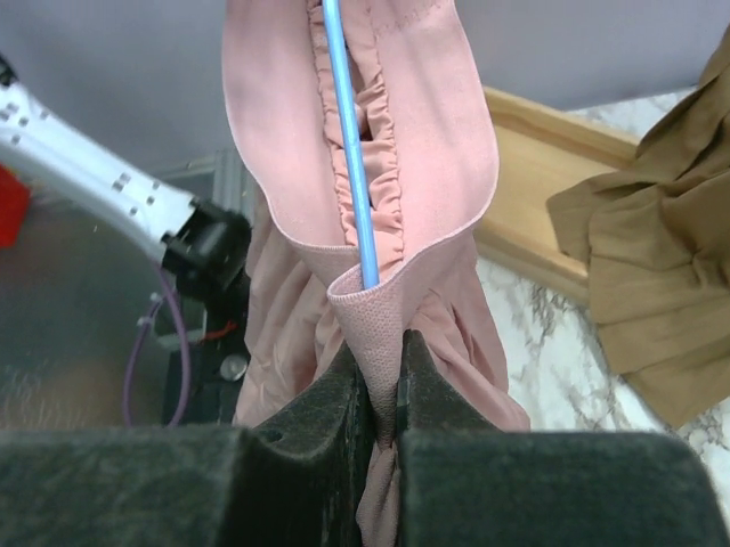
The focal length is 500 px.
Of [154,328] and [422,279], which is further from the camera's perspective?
[154,328]

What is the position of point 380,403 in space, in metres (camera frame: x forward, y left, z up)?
(0.093, -0.003, -0.025)

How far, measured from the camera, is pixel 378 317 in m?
0.108

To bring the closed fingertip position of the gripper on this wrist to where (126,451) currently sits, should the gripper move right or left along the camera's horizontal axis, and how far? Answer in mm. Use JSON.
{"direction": "left", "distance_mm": 25}

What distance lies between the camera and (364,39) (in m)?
0.214

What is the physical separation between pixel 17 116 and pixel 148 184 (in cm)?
11.0

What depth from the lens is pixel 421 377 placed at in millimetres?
101

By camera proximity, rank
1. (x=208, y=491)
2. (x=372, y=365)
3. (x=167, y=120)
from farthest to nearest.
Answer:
(x=167, y=120) > (x=372, y=365) > (x=208, y=491)

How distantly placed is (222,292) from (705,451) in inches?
19.57

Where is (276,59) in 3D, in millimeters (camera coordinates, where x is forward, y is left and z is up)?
(179, 31, 76)

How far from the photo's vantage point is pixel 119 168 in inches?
18.79

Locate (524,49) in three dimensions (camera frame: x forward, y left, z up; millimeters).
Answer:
(690, -229, 322)

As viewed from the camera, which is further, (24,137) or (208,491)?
(24,137)

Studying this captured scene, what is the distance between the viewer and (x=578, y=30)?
0.672 meters

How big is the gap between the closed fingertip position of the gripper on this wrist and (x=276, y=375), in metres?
0.078

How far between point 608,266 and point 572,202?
14.0 cm

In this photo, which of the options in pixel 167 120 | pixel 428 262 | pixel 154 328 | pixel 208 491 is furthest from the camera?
pixel 167 120

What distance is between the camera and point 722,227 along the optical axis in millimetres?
386

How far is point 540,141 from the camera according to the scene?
689 mm

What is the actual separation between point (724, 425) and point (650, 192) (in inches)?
10.08

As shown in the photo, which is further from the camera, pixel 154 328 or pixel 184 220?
pixel 154 328

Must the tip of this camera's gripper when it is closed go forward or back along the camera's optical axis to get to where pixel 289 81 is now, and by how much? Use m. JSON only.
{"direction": "forward", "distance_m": 0.027}

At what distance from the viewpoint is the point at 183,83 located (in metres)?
0.689

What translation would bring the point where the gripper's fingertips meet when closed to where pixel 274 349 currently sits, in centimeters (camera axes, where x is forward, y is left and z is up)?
(6.6, 4.7, -1.3)

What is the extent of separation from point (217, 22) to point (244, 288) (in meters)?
0.337

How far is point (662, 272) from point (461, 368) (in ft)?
1.456

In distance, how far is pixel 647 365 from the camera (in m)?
0.451
